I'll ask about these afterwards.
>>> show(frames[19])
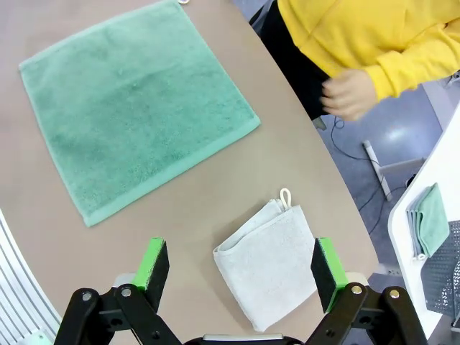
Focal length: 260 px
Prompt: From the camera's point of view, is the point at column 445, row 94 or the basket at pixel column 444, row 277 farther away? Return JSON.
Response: {"value": "point at column 445, row 94"}

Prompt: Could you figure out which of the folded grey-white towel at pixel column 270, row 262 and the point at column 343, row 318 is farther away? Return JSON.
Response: {"value": "folded grey-white towel at pixel column 270, row 262"}

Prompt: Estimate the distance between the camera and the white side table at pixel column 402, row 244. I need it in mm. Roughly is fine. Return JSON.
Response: {"value_mm": 596}

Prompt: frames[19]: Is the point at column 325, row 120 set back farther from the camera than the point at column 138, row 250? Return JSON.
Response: {"value": true}

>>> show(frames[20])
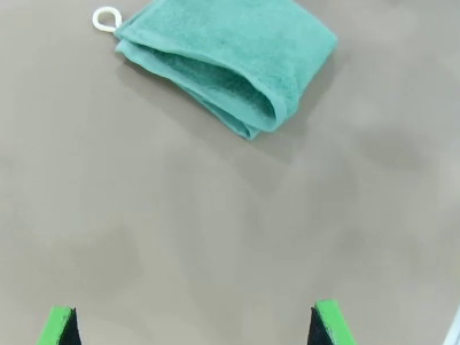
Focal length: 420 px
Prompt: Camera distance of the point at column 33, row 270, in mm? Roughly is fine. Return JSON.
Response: {"value_mm": 294}

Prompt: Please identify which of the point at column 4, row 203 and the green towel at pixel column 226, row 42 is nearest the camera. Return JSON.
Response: {"value": "point at column 4, row 203"}

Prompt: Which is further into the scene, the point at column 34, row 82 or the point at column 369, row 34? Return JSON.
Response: {"value": "point at column 369, row 34"}

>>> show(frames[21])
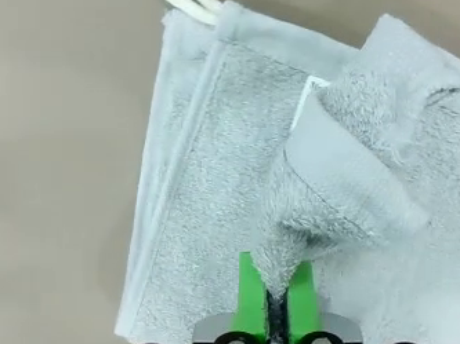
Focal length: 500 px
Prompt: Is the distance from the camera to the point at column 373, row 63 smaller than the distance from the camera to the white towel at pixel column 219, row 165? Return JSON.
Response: {"value": true}

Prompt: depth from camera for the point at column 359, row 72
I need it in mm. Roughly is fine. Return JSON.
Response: {"value_mm": 159}

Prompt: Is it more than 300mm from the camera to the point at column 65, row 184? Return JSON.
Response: {"value": false}

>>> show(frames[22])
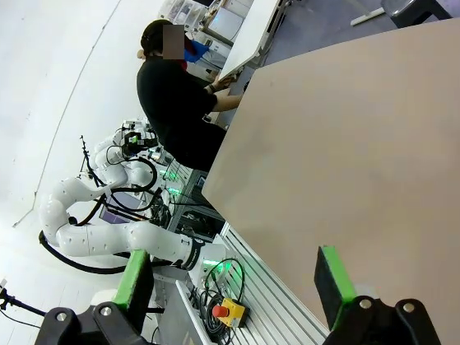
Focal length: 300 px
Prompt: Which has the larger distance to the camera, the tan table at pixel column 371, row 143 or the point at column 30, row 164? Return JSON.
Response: {"value": "point at column 30, row 164"}

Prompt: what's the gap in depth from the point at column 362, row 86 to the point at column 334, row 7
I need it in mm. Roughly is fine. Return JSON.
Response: {"value_mm": 2065}

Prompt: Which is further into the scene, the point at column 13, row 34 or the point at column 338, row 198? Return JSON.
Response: {"value": "point at column 13, row 34"}

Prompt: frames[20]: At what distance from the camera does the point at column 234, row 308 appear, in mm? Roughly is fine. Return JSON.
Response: {"value_mm": 328}

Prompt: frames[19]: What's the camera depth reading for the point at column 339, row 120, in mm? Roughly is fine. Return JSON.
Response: {"value_mm": 1625}

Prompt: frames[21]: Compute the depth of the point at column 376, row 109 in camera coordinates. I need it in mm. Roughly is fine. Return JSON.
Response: {"value_mm": 158}

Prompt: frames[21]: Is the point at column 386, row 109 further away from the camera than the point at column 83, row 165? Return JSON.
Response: {"value": false}

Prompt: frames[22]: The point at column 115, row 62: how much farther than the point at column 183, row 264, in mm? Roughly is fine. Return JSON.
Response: {"value_mm": 3539}

